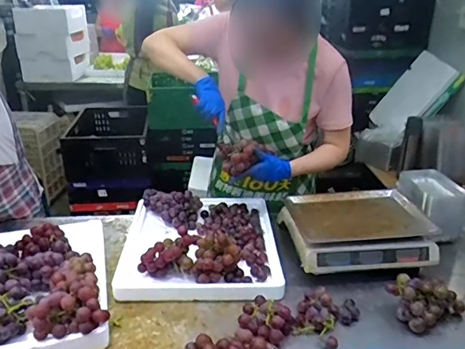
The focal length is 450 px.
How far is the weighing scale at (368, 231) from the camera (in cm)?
120.4
